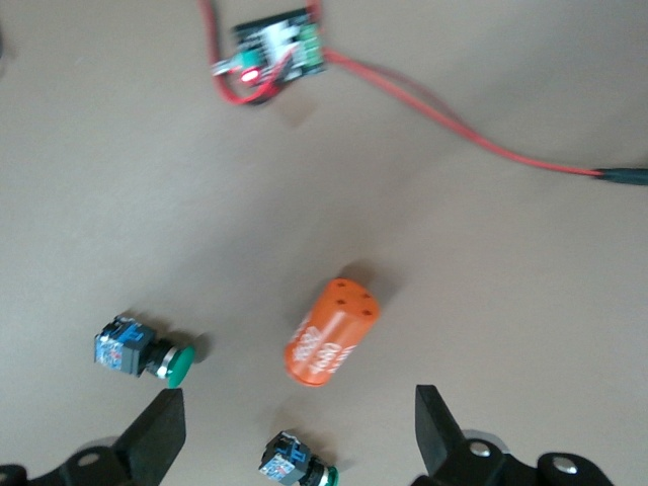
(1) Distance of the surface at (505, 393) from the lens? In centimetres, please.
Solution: approx. 34.7 cm
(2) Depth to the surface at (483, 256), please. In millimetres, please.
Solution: approx. 287 mm
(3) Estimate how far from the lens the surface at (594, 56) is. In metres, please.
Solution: approx. 0.221 m
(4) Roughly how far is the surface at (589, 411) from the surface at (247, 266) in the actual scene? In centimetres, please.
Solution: approx. 32.6 cm
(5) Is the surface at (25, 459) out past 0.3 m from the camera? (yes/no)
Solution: yes
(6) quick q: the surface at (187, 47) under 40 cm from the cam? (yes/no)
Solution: yes
